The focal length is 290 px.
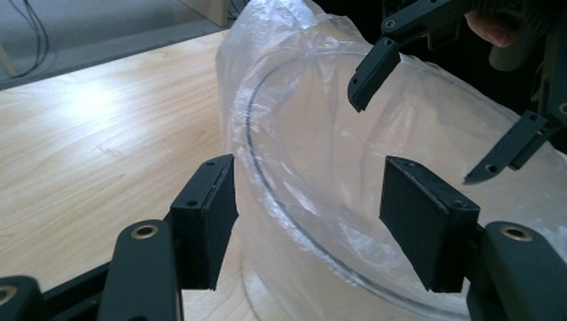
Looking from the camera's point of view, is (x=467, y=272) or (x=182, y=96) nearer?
(x=467, y=272)

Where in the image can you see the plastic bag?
(294, 60)

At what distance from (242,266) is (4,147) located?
0.26 m

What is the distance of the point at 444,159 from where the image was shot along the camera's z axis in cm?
20.2

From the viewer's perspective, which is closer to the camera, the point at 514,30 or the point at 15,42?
the point at 514,30

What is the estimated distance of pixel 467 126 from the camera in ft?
0.66

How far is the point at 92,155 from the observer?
0.947 ft

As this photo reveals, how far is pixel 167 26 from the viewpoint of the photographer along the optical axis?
1815 millimetres

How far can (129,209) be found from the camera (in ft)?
0.84

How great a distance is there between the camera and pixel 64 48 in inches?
57.79

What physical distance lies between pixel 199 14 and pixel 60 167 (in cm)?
203.8

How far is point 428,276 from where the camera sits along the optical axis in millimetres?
76

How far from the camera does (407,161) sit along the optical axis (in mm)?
97

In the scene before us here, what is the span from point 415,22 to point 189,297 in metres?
0.24

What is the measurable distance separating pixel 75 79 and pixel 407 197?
1.372 ft

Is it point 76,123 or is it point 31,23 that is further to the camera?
point 31,23

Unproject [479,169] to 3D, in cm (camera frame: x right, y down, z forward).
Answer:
(9.1, 0.4, 13.4)

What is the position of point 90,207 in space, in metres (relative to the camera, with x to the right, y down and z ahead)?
(-0.169, 0.041, 0.252)
